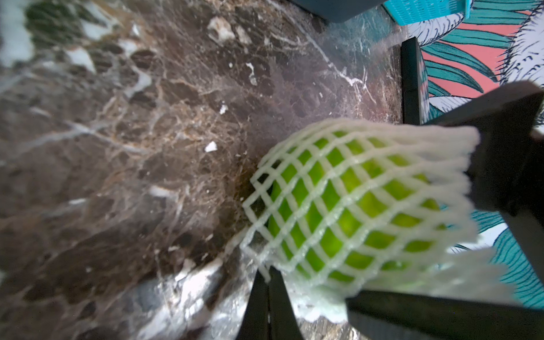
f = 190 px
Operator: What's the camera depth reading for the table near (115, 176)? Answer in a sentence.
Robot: In this image, the depth of the table near (115, 176) is roughly 7 centimeters.
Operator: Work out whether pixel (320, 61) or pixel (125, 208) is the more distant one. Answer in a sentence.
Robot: Between pixel (320, 61) and pixel (125, 208), the more distant from the lens is pixel (320, 61).
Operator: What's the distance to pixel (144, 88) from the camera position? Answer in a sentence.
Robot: The z-distance from the camera to pixel (144, 88) is 7 centimeters.
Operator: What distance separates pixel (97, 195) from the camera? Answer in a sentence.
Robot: Relative to the camera, pixel (97, 195) sits at a depth of 6 centimeters.
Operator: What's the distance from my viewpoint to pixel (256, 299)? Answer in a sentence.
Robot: Looking through the camera, pixel (256, 299) is about 7 centimeters away.
